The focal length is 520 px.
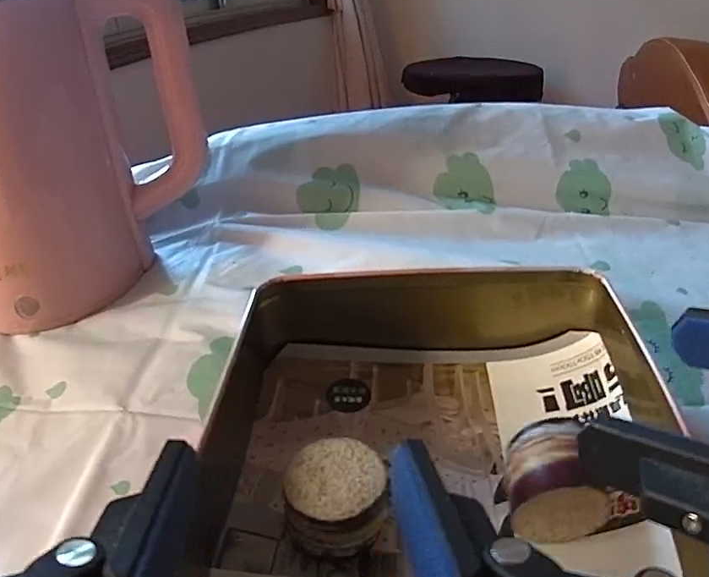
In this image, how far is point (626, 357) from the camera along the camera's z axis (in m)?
0.178

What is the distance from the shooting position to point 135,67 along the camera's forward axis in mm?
1176

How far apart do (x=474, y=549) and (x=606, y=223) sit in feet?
1.017

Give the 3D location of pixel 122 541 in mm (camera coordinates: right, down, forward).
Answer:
(-40, 44, 76)

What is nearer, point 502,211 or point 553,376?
point 553,376

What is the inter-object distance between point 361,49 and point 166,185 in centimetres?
208.1

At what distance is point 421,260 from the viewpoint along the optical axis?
0.980ft

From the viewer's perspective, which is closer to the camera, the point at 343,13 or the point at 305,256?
the point at 305,256

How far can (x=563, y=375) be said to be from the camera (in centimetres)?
20.9

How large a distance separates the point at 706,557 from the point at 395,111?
1.199 feet

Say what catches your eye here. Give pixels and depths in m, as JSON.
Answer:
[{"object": "table", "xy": [393, 218], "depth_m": 0.339}, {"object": "pink kettle", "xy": [46, 151], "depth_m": 0.250}, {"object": "metal tray", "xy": [427, 294], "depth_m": 0.219}]

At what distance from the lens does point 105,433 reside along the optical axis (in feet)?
0.665

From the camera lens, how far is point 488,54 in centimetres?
225.5

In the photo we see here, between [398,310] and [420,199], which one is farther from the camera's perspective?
[420,199]

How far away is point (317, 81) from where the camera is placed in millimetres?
2097

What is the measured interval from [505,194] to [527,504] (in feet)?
0.858

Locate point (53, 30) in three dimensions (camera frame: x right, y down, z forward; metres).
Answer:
(-0.162, -0.149, 0.228)

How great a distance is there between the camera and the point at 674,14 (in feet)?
5.930
